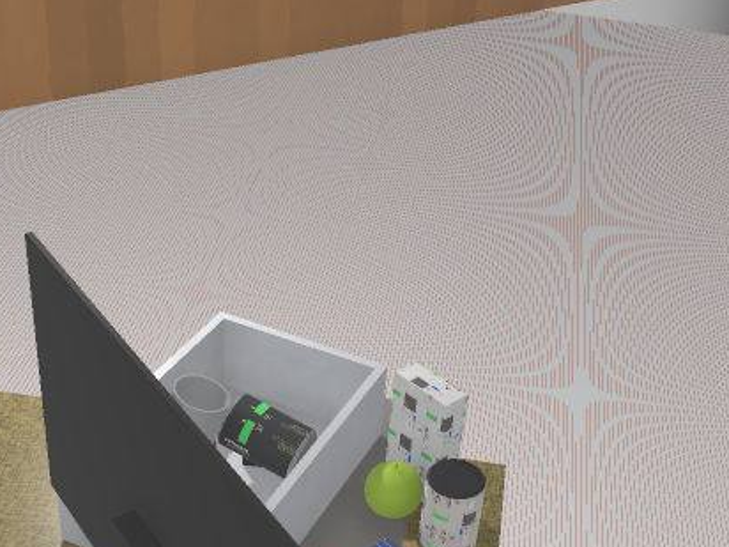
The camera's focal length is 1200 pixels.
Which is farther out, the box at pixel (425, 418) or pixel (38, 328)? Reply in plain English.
Between the box at pixel (425, 418) and pixel (38, 328), the more distant from the lens is the box at pixel (425, 418).
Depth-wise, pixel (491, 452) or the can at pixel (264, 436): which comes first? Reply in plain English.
In this photo, of pixel (491, 452) and the can at pixel (264, 436), the one closer to the camera is the can at pixel (264, 436).
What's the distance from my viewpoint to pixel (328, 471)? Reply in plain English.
The z-distance from the camera to pixel (328, 471) is 1.53 meters.
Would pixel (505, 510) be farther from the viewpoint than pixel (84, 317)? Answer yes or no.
Yes
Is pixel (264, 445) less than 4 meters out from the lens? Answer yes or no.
Yes
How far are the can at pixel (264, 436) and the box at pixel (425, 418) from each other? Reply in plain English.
The 3D distance between the can at pixel (264, 436) and the box at pixel (425, 418) comes to 0.21 meters.
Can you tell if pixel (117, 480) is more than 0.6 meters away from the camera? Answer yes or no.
Yes
